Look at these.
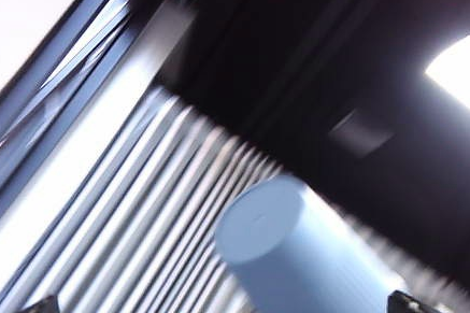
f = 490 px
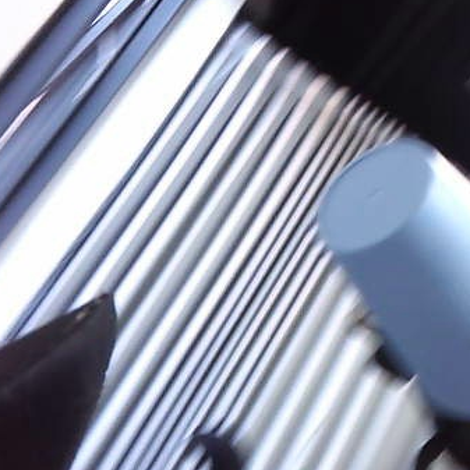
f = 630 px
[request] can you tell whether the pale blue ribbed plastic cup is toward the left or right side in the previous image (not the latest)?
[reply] right
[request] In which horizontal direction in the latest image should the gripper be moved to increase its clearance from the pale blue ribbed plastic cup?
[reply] left
